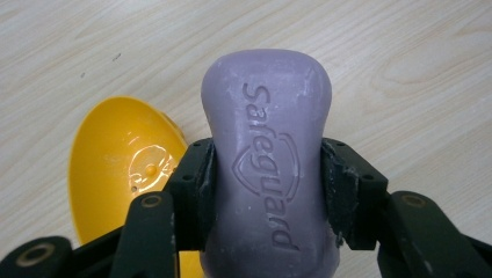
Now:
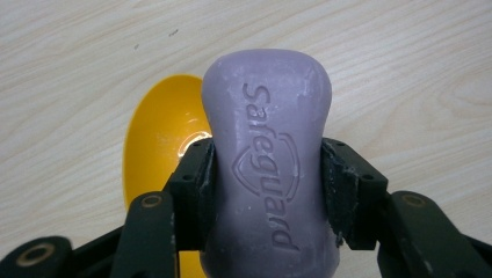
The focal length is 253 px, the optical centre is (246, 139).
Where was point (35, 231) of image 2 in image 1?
hidden
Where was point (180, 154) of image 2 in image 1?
[130, 172]
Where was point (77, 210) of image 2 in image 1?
hidden
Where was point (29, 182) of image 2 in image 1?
out of view
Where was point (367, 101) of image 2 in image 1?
hidden
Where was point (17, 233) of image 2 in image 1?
out of view
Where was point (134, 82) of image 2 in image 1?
[84, 109]
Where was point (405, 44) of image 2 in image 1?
[334, 37]
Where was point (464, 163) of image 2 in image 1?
[401, 139]
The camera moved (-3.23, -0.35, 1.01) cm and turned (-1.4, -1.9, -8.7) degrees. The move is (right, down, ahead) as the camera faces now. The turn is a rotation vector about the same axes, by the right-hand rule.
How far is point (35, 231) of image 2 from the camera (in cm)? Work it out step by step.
Match in image 1: hidden, so can't triangulate
Estimated depth: about 19.2 cm
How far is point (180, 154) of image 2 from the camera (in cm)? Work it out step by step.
Match in image 1: (130, 172)
Lens distortion: small
With the camera's turn undone = (130, 172) rotated by (1.4, 1.9, 8.7) degrees = (137, 148)
Shift in x = 137 - 180 = -43 px
Pixels from centre = 137 - 246 = -109 px
Depth = (focal length * move right - pixels from centre * move ahead) / shift = (253 * (-3.23) - (-109) * 1.01) / (-43) = (-817.19 - (-110.09)) / (-43) = -707.1 / (-43) = 16.4 cm
